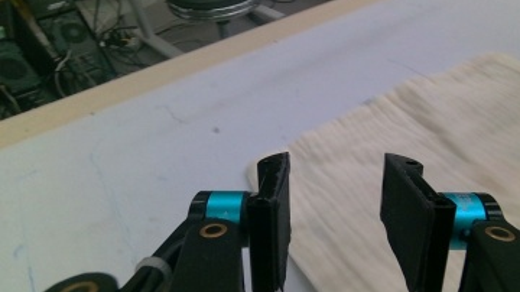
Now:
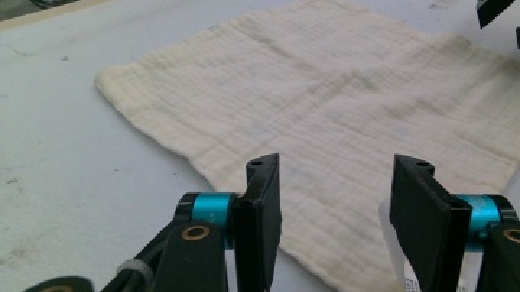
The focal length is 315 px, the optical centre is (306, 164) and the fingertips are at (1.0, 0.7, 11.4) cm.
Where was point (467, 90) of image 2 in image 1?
out of view
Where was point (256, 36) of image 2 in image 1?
[422, 119]
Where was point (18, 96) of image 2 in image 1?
[175, 178]
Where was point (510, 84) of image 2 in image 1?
out of view
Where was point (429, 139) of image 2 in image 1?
out of view
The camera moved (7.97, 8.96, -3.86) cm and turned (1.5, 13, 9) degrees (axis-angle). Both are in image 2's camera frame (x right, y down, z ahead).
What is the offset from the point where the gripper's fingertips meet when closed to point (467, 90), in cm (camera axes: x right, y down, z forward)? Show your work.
In image 1: out of view, so can't triangulate
Estimated depth ~ 27.3 cm
Right of the camera ~ 14.1 cm
Down from the camera ~ -6.5 cm
From the fingertips = (right, down, depth) - fingertips = (14.1, -6.5, 27.3) - (1.0, 0.7, 11.4) = (13.1, -7.2, 15.9) cm
If I closed now, would that point be between the fingertips? no
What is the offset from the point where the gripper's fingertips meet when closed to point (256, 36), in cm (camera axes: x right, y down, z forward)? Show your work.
In image 1: (422, 119)
Lens distortion: small
Without the rotation = (422, 119) rotated by (-1.5, -13, -9) degrees = (339, 118)
Shift in x = 339 - 256 = 83 px
Pixels from centre = 339 - 306 = 33 px
Depth = (focal length * move right - pixels from centre * move ahead) / shift = (315 * 7.97 - 33 * (-3.86)) / 83 = (2510.55 - (-127.38)) / 83 = 2637.93 / 83 = 31.8 cm
Right of the camera = (x - centre x) * depth / focal length = (256 - 306) * 31.8 / 315 = -5.0 cm
Down from the camera = (y - centre y) * depth / focal length = (36 - 164) * 31.8 / 315 = -12.9 cm
From the fingertips = (right, down, depth) - fingertips = (-5.0, -12.9, 31.8) - (1.0, 0.7, 11.4) = (-6.0, -13.6, 20.4) cm
If I closed now, would that point be between the fingertips? no
